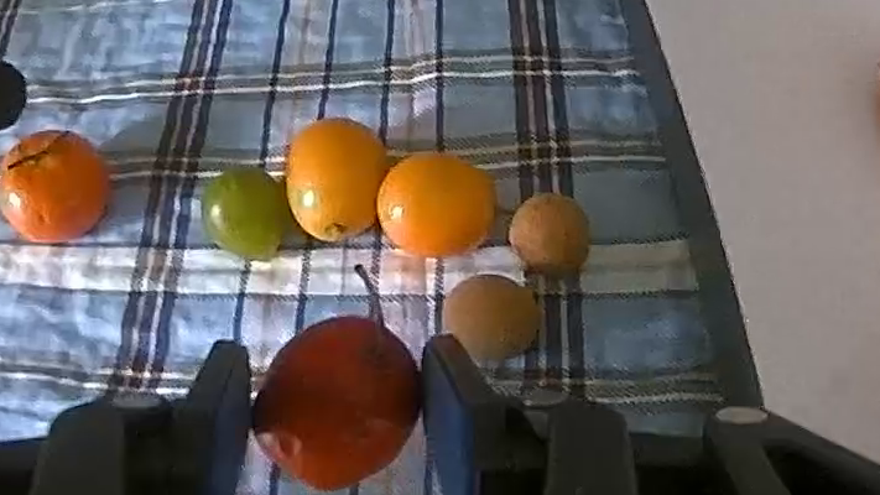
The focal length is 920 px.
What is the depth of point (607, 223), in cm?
26.9
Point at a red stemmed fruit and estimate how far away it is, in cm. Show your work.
Pixel: (338, 401)
Edge pixels: (277, 465), (402, 341)
Apparent size = √((402 − 277)² + (465 − 341)²) = 176 px
True size ≈ 2.6 cm
Depth = focal length × true size ÷ apparent size = 920 × 2.6 ÷ 176 = 13.6 cm
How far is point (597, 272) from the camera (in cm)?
26.0
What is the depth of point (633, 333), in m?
0.246
